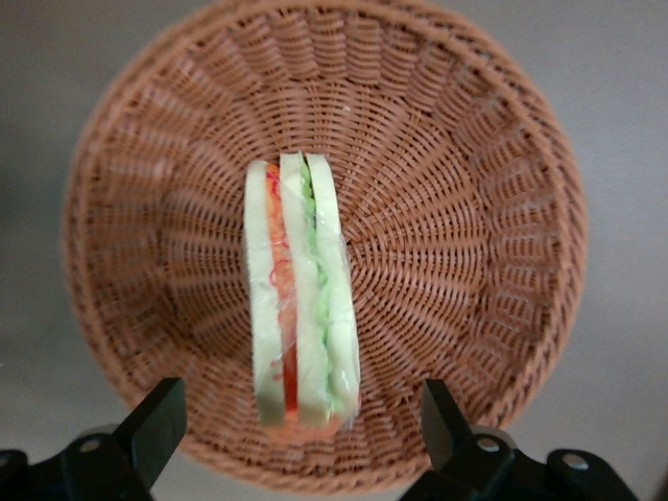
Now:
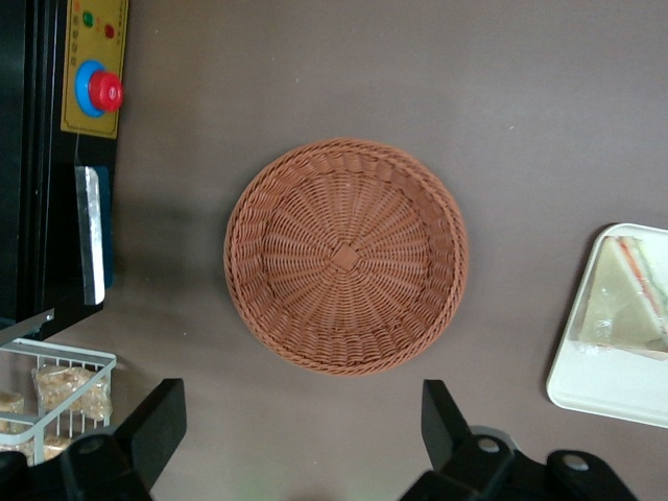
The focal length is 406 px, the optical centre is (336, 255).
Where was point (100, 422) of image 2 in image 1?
out of view
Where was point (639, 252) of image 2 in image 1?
out of view
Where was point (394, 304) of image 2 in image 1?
[404, 357]
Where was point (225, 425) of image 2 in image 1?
out of view
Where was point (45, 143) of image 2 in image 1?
out of view
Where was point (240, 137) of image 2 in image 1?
out of view
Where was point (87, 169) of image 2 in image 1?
out of view
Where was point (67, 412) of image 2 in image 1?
out of view
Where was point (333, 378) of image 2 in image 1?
[273, 477]
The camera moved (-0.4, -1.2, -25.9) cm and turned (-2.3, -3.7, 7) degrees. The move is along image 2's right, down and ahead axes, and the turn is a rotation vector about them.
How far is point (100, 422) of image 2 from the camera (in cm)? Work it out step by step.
In image 1: out of view, so can't triangulate
Estimated depth ≈ 60.6 cm
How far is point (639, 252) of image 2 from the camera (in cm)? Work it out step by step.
In image 1: out of view, so can't triangulate
Estimated depth ≈ 51.1 cm
